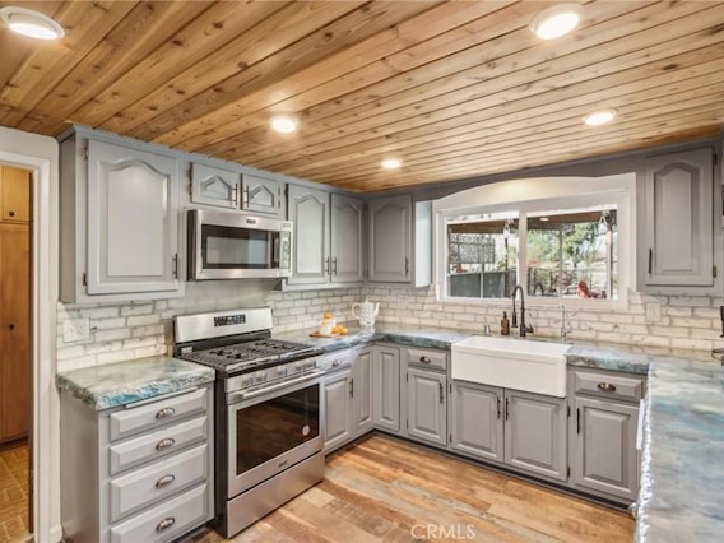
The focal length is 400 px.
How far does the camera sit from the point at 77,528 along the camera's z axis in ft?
6.84

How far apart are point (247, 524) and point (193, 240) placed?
5.66ft

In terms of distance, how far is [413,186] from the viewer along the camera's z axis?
3.81m

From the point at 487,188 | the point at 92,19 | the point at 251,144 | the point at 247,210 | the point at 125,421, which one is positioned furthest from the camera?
the point at 487,188

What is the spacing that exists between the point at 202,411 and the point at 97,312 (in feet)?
2.94

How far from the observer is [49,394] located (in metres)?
2.22

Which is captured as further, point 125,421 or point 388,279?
point 388,279

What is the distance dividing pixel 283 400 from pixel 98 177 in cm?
169

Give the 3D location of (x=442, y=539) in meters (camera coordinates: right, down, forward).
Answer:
(0.45, 1.49, 2.25)

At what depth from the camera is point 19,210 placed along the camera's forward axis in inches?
129

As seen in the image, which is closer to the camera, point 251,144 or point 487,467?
point 251,144

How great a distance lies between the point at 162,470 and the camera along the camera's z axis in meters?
2.06

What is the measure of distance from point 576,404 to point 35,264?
3.33m

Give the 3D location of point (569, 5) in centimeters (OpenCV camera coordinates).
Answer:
(59, -76, 116)

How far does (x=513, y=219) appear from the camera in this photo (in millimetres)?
3661

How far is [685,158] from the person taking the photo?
2.51 meters

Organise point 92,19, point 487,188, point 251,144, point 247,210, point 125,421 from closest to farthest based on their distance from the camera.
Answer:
1. point 92,19
2. point 125,421
3. point 251,144
4. point 247,210
5. point 487,188

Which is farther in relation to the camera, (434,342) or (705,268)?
(434,342)

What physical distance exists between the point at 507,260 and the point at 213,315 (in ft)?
8.39

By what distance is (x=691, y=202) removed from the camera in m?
2.51

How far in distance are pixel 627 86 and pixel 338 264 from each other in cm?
255

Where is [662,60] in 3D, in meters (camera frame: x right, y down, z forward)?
(1.09, -0.77, 1.49)

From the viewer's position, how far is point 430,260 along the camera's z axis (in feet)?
13.1
